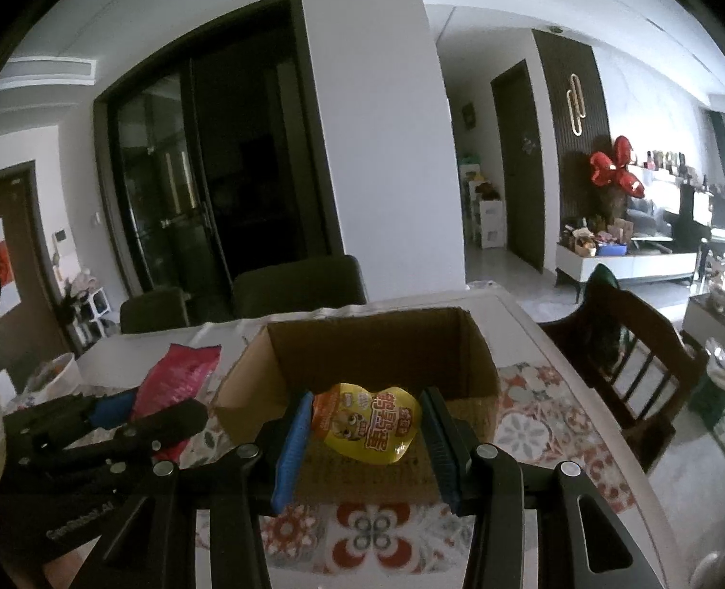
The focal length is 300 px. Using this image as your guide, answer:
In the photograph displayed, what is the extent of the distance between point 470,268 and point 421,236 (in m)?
1.711

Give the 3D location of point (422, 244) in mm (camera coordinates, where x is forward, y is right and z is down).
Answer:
(1421, 292, -248)

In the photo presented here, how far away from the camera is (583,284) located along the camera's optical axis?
6.020ft

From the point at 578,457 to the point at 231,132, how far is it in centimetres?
184.7

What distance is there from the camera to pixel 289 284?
75.8 cm

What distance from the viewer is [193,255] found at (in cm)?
162.0

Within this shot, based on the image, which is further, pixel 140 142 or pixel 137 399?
pixel 140 142

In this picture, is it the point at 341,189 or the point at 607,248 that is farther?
the point at 607,248

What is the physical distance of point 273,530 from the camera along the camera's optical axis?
22.6 cm

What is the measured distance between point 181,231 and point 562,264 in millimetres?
2814

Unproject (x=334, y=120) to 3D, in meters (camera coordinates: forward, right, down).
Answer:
(1.193, -0.133, -0.808)

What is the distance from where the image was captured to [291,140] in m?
1.379

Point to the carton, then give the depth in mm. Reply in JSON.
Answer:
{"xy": [477, 363], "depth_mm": 254}

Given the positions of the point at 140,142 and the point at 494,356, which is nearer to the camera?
the point at 494,356

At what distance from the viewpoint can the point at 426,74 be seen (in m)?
1.080

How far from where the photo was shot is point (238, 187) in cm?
147.9

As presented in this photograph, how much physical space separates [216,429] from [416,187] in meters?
1.264

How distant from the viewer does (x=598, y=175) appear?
1.694 metres
